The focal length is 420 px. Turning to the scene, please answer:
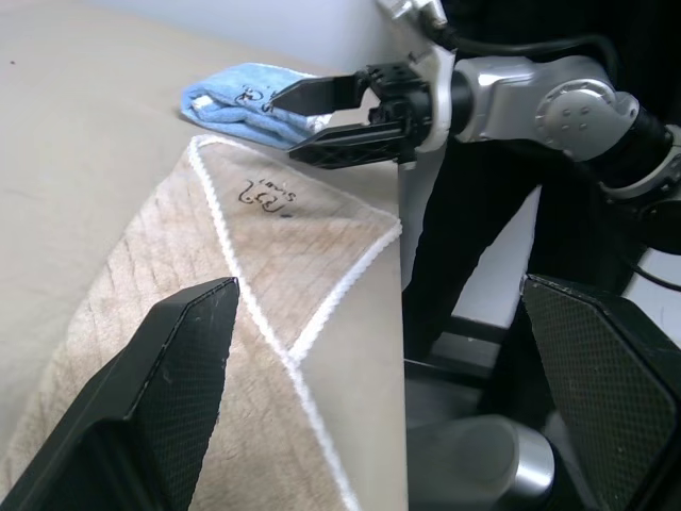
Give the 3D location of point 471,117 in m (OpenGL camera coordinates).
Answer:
(0.095, 0.101, -0.298)

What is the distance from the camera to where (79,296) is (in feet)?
0.806

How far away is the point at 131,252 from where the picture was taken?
28.1 centimetres

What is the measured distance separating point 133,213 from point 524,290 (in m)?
0.293

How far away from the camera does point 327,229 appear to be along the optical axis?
35.6 cm

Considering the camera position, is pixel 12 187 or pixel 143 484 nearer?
pixel 143 484

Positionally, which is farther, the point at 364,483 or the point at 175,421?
the point at 364,483

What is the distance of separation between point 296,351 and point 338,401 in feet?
0.131

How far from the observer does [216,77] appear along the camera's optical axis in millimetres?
458

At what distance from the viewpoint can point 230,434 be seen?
0.677 feet

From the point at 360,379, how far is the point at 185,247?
0.504 feet

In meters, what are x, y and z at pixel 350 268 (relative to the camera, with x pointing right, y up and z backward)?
(0.008, -0.008, -0.326)

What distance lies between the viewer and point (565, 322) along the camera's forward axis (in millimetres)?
84

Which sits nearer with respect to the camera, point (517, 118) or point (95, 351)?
point (95, 351)

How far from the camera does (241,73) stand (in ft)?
1.549

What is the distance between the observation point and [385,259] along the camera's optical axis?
1.138 feet

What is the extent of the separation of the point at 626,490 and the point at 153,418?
72 millimetres

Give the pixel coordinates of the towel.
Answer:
(244, 289)
